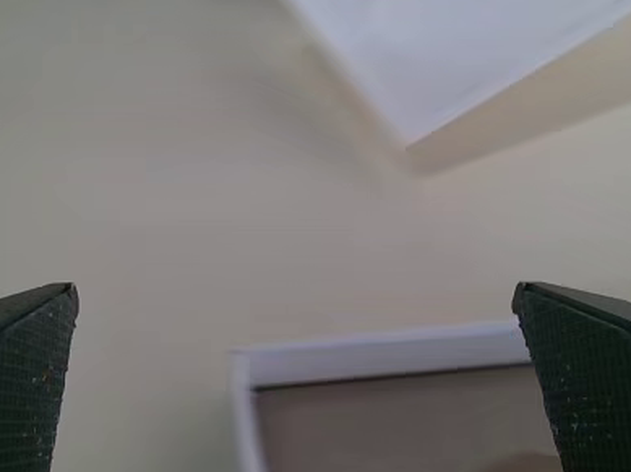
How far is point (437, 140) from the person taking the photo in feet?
0.756

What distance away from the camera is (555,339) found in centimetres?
9.3

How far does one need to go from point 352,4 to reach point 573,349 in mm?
217

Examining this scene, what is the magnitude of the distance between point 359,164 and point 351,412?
0.307ft

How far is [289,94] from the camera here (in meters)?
0.238

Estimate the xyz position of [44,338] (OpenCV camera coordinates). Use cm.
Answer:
(-3.7, 1.4, 8.3)

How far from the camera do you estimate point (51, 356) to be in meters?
0.086

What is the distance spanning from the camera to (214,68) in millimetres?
245

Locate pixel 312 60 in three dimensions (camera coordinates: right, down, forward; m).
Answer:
(-0.002, -0.068, 0.251)

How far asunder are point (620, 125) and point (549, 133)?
0.092 ft

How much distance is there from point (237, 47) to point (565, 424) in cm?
20.2

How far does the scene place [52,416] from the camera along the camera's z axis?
0.083 metres

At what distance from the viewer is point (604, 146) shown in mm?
236

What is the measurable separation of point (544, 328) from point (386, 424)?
0.224 ft

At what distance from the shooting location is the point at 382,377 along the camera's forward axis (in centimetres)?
16.6

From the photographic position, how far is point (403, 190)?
214 millimetres

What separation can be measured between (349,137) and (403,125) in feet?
0.066

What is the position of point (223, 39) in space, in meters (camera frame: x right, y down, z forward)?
(-0.037, -0.079, 0.256)
